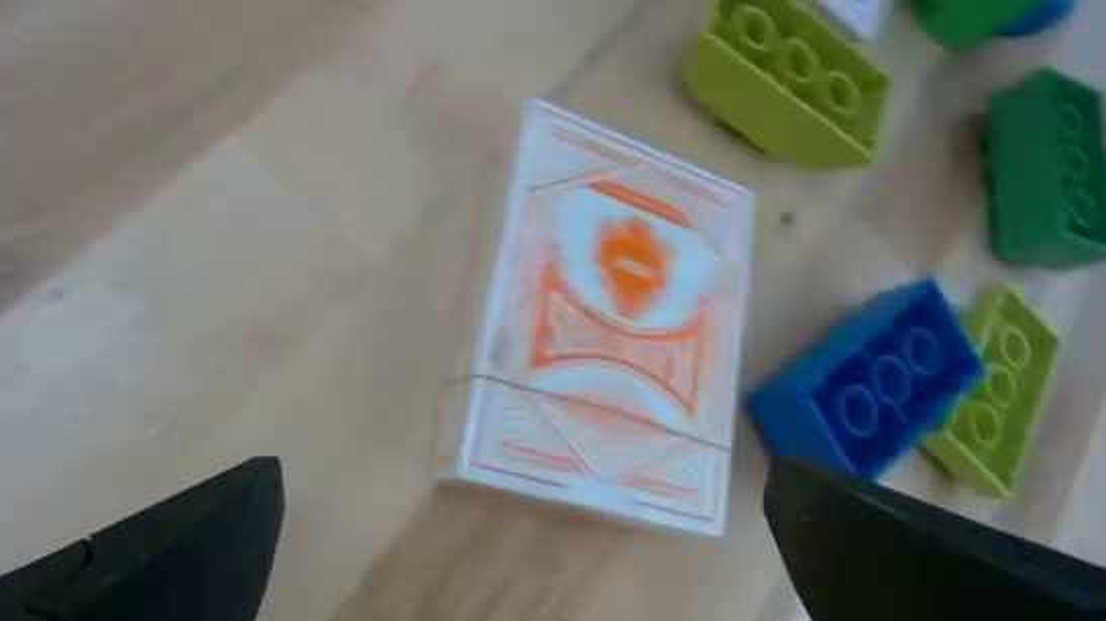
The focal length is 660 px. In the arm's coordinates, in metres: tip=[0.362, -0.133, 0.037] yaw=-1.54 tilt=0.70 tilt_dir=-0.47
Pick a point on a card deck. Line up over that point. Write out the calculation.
Card deck: at (603, 324)
Going straight down, the gripper lands at: (471, 498)
Error right in the image: about 0.029 m
Error up in the image: about 0.038 m
Image right, in the arm's axes = (cos(yaw), sin(yaw)) = (cos(-1.54), sin(-1.54)) = (0.031, -1.000)
Image up, in the arm's axes = (-sin(yaw), cos(yaw)) = (1.000, 0.031)
Move = error right * image right + error up * image up = 0.029 * (0.031, -1.000) + 0.038 * (1.000, 0.031) = (0.039, -0.028) m
Goal = tip + move = (0.362, -0.133) + (0.039, -0.028) = (0.401, -0.161) m
Distance to move = sqrt(0.039^2 + (-0.028)^2) = 0.048 m
Lined up before moving (within 0.02 m)? 0.048 >= 0.02, so no
